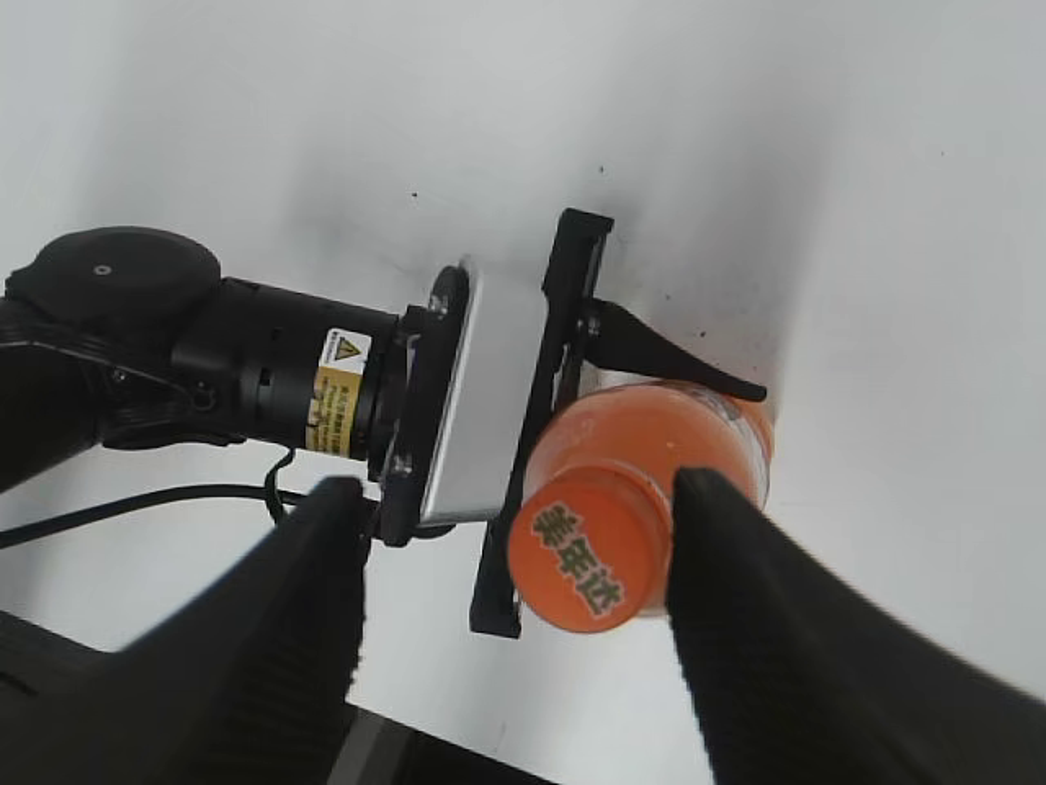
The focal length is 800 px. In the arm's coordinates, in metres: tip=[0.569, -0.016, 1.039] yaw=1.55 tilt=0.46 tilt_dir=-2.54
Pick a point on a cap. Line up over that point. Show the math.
Cap: pixel (589, 553)
Going straight down, the gripper lands at: (563, 486)
Offset right in the picture ≈ 0.005 m
Offset up in the picture ≈ -0.012 m
Picture right, in the arm's axes = (cos(yaw), sin(yaw)) = (cos(1.55), sin(1.55)) = (0.021, 1.000)
Picture up, in the arm's axes = (-sin(yaw), cos(yaw)) = (-1.000, 0.021)
Move = offset right * picture right + offset up * picture up = 0.005 * (0.021, 1.000) + (-0.012) * (-1.000, 0.021) = (0.012, 0.005) m
New position = tip + move = (0.569, -0.016) + (0.012, 0.005) = (0.581, -0.011) m
Length of the move = sqrt(0.012^2 + 0.005^2) = 0.013 m
Lined up already (within 0.02 m)? 0.013 < 0.02, so yes
